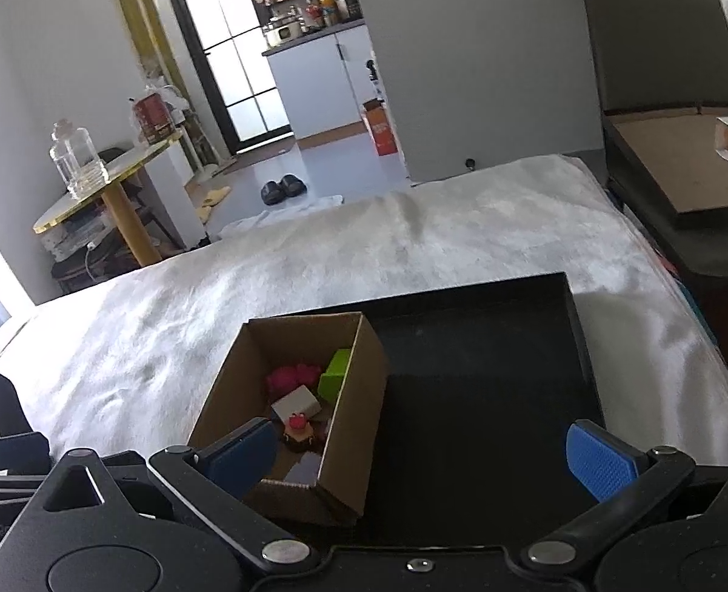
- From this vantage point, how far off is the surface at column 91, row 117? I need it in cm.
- About 167.1cm
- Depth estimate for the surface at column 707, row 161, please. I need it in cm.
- About 59.4cm
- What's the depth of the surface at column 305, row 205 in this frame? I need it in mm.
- About 2060mm
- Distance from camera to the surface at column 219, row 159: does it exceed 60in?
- Yes
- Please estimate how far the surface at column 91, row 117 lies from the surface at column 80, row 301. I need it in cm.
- About 114.9cm
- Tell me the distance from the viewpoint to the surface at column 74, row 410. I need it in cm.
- About 65.9cm
